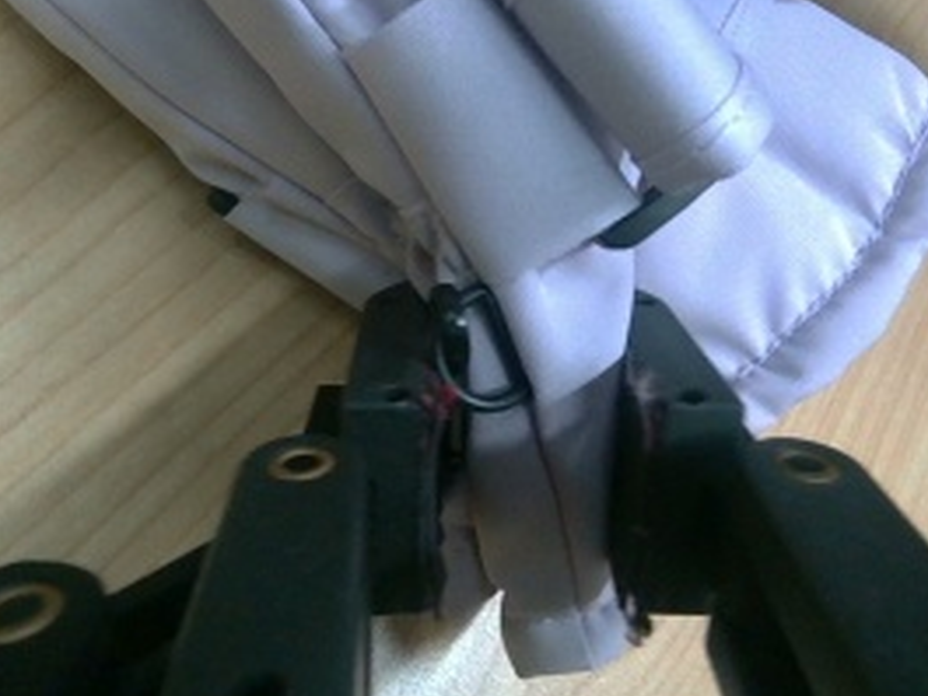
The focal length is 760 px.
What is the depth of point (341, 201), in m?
0.090
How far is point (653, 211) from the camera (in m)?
0.075
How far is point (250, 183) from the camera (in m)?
0.095
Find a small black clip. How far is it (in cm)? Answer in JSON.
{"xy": [456, 299], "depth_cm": 8.1}
